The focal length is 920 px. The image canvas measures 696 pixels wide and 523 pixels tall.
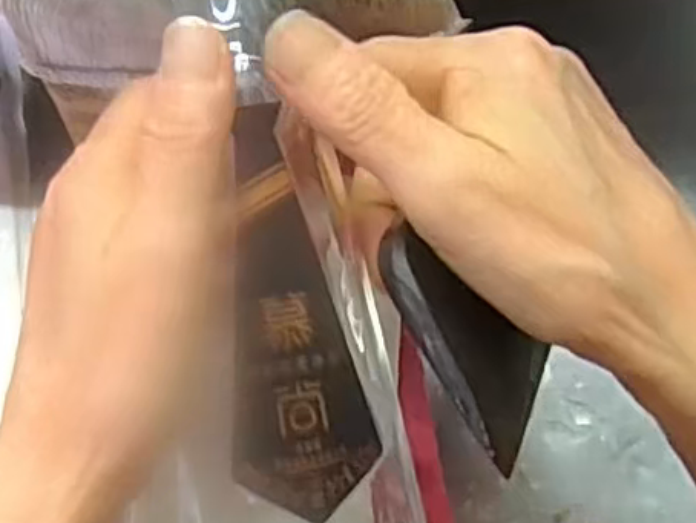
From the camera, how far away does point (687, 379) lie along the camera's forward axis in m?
0.205

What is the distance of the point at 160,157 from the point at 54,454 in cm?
7.2

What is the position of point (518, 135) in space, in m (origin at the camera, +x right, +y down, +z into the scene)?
(0.038, -0.028, 0.210)

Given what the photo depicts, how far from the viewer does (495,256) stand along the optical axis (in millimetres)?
207

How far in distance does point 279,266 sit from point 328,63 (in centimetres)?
5.1

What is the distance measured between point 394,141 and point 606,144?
4.8 centimetres

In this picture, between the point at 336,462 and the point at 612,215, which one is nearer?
the point at 612,215

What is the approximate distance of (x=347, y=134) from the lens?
211mm

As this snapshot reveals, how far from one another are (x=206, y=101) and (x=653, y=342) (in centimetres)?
11.3

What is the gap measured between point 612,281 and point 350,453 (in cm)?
7.6

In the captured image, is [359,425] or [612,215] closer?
[612,215]

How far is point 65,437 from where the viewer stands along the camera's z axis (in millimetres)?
204

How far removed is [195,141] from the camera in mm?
212

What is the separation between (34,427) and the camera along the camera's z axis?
20.7cm

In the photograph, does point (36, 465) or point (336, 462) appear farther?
point (336, 462)

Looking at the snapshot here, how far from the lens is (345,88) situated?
211 mm

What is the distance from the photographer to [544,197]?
0.205 m

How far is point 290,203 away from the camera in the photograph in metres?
0.230

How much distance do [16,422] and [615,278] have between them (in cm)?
13.9

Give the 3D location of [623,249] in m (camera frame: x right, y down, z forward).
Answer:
(0.059, -0.003, 0.205)

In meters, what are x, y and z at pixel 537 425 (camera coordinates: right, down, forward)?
(0.070, 0.061, 0.357)
